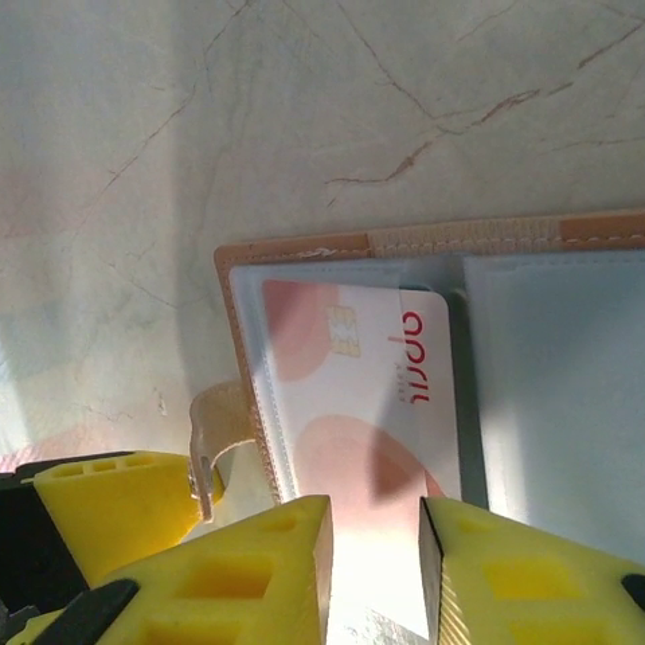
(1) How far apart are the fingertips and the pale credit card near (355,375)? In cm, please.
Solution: 3.4 cm
